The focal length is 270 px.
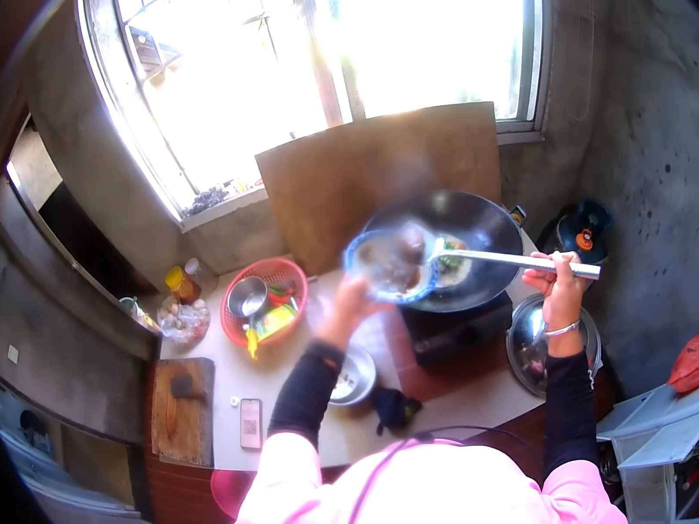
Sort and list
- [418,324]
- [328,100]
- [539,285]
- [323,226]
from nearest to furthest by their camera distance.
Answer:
1. [539,285]
2. [418,324]
3. [328,100]
4. [323,226]

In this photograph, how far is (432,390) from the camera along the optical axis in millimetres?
614

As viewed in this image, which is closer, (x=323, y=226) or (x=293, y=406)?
(x=293, y=406)

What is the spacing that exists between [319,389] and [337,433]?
1.254 feet

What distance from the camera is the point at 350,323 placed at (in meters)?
0.426

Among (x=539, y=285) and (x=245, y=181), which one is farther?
(x=245, y=181)

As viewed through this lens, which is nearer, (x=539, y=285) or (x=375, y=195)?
(x=539, y=285)

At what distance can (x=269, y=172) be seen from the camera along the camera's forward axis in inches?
30.27

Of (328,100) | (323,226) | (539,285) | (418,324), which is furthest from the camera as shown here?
(323,226)

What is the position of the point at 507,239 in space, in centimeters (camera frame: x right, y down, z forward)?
(38.6, -5.7, 57.9)

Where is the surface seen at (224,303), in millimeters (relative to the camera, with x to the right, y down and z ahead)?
(-439, 142, 859)

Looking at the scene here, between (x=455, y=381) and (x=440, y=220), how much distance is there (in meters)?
0.455

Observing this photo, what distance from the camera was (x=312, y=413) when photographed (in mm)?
339

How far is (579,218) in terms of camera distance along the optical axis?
0.838 m

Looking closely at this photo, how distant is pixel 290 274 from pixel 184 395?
0.596 m

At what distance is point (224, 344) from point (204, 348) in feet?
0.358

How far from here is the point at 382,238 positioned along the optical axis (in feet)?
1.793

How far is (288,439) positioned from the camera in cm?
29.6

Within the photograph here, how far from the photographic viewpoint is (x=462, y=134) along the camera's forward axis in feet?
2.463

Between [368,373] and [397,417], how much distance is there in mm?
140

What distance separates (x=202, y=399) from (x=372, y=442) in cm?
55.4

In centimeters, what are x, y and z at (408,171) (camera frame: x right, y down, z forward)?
(18.1, -28.5, 79.8)

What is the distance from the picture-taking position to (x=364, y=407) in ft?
2.189
